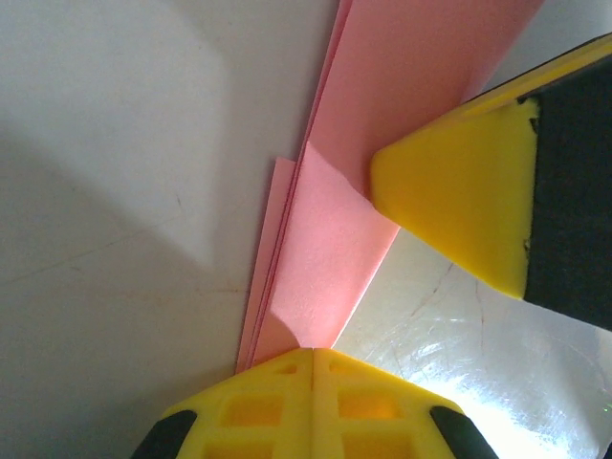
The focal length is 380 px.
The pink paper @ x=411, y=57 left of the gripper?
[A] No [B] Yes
A
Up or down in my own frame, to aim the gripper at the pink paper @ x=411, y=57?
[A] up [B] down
A
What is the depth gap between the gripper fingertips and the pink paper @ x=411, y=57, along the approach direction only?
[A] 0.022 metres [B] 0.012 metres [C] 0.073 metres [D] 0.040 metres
D
